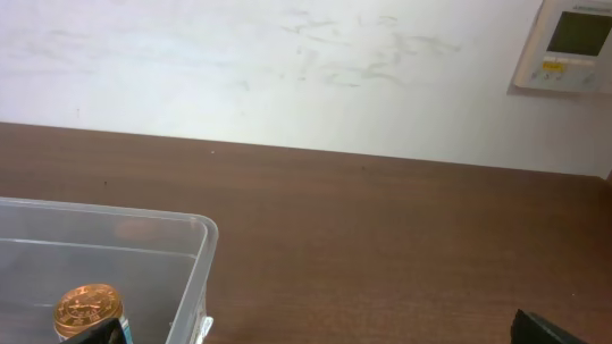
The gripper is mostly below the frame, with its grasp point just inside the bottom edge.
How far does the arm still need to advance before the fingertips are even with the jar at (86, 309)? Use a full sentence. In the pointing direction, the distance still to close between the jaws and the jar at (86, 309) is 11.2 cm.
How far is the jar at (86, 309) laterally from where the fingertips are? Use a full sentence. Measured left/right from the fingertips, the jar at (86, 309) sits 13.9 cm to the left.
